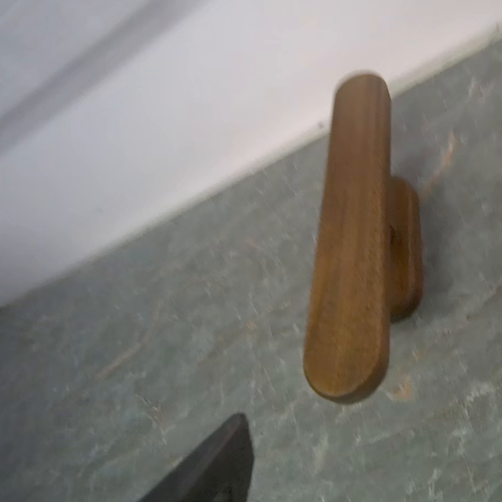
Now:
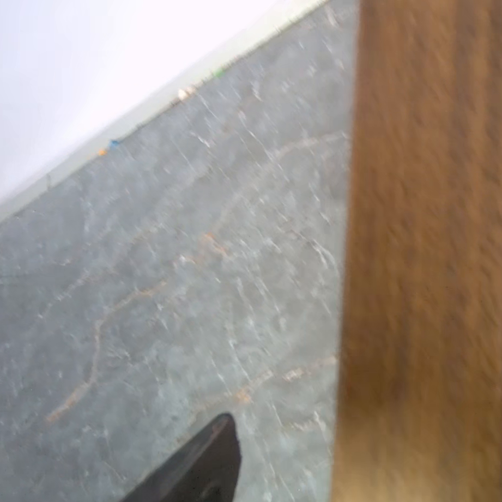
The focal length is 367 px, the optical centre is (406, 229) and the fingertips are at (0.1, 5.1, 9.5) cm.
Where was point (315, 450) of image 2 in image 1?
[290, 346]
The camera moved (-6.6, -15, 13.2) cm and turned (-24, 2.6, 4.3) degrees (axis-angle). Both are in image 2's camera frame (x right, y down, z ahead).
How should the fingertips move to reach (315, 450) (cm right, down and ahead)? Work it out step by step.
Match in image 1: (290, 346)
Lens distortion: small
Corrected for the turn = (290, 346) rotated by (24, -2.6, -4.3) degrees = (280, 198)
Disparity in y = 198 − 450 = -252 px
Pixels from centre = 198 − 229 = -31 px
Depth = (focal length × move down − pixels from centre × move ahead) ÷ disparity = (367 × (-15) − (-31) × 13.2) ÷ (-252) = (-5505 − (-409.2)) ÷ (-252) = -5095.8 ÷ (-252) = 20.2 cm
Right of the camera ≈ -5.0 cm
Down from the camera ≈ 11.4 cm
Offset = (right, down, depth) − fingertips = (-5.0, 11.4, 20.2) − (0.1, 5.1, 9.5) = (-5.1, 6.3, 10.7) cm
Between the fingers? no
